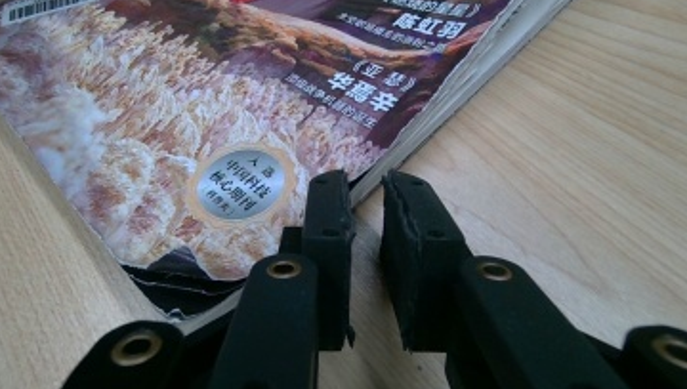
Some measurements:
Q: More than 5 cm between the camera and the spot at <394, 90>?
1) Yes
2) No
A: 1
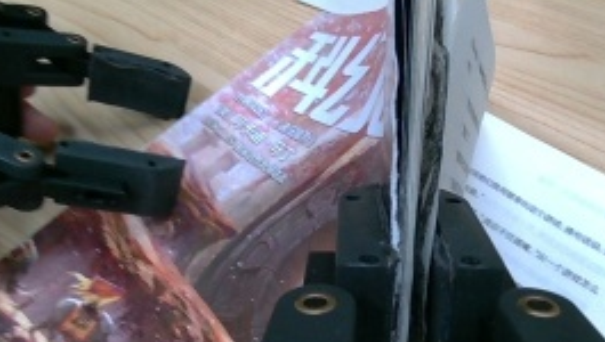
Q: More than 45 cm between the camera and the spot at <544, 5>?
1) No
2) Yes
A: 1
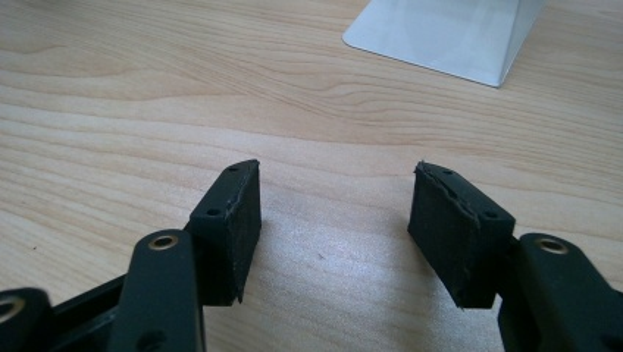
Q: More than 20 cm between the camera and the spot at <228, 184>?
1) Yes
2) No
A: 2
